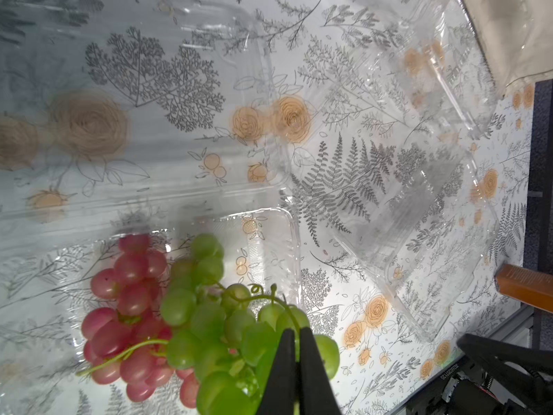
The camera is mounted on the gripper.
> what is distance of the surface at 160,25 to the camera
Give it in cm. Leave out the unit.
16.9
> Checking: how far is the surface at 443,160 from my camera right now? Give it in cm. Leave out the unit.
30.3
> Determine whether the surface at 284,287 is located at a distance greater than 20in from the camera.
no
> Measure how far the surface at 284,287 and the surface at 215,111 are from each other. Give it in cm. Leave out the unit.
16.2
